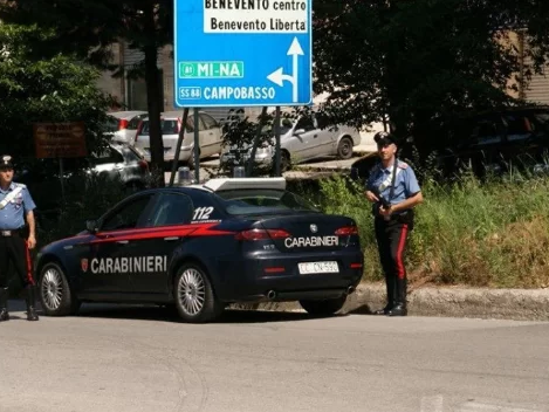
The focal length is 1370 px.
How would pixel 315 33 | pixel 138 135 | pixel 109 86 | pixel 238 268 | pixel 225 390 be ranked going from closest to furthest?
pixel 225 390
pixel 238 268
pixel 315 33
pixel 138 135
pixel 109 86

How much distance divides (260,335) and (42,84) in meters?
12.1

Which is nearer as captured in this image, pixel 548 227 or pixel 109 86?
pixel 548 227

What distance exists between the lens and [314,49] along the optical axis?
22.5 m

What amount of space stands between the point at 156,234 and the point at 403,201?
2570 millimetres

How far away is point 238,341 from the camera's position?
12.0 metres

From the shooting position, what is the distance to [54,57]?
22165mm

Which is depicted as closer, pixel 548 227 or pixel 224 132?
pixel 548 227

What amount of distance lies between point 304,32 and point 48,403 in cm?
942

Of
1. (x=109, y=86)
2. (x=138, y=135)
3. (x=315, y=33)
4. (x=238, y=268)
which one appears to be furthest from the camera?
(x=109, y=86)

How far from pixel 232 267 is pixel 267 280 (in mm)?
358

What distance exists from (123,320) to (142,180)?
36.9 feet

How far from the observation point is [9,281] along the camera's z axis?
19223 mm

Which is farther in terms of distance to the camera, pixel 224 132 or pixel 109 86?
pixel 109 86

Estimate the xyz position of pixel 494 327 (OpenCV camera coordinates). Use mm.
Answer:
(1996, 1099, 12438)

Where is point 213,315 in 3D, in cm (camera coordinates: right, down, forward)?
(-60, 108, 1344)

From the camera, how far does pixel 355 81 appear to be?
22260 mm

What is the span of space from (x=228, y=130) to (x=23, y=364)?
12.2 meters

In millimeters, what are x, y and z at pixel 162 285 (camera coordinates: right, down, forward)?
(-1154, 811, 13991)

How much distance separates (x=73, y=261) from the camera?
1538 cm

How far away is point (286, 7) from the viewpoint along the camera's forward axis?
17.6 m

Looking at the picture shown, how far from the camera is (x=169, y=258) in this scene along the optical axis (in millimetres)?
13844

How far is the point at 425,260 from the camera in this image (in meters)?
14.6
